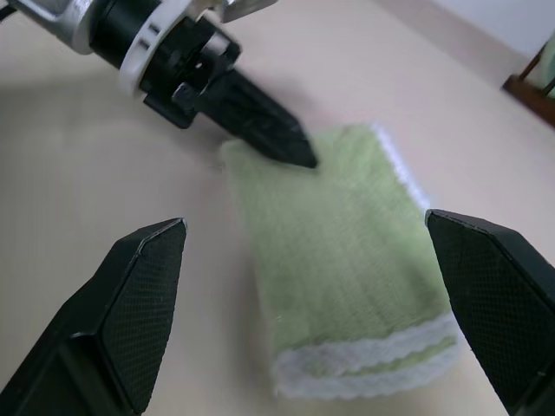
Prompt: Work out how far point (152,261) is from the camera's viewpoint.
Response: 3.0in.

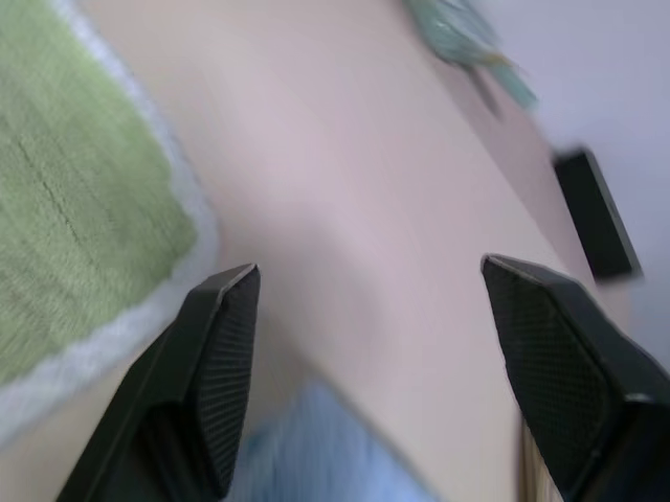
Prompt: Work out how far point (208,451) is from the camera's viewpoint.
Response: 2.5in.

